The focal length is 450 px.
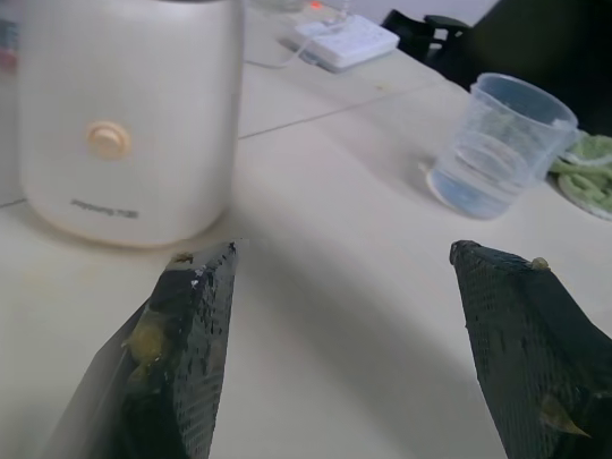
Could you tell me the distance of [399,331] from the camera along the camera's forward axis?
294 millimetres

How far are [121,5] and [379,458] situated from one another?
0.832 ft

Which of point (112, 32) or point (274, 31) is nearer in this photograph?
point (112, 32)

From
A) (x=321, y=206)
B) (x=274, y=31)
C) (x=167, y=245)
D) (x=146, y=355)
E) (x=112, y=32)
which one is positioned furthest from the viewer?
(x=274, y=31)

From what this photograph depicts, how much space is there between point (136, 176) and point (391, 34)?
1.917 feet

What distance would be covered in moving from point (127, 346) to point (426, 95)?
0.630m

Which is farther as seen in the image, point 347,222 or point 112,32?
point 347,222

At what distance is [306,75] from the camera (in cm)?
55.2

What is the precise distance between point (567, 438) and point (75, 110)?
0.803 ft

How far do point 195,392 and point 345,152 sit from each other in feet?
1.303

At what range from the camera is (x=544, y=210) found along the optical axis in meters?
0.488

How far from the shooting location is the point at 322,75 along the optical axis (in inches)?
22.28

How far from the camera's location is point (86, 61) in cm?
21.5

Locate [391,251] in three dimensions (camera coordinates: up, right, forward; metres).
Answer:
(-0.017, 0.067, 0.355)

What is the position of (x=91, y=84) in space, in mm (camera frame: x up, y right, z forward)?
(73, -107, 220)

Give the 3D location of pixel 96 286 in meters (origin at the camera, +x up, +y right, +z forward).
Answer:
(-0.032, -0.120, 0.256)

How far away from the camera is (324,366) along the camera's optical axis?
10.20 inches

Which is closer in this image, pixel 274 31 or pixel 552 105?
pixel 552 105

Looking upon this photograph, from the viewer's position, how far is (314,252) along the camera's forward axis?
0.328 metres

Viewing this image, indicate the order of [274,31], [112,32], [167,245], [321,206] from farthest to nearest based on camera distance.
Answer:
1. [274,31]
2. [321,206]
3. [167,245]
4. [112,32]

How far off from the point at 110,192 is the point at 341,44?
1.448ft

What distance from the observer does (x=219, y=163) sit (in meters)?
0.279

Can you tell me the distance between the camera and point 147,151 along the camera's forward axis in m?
0.241
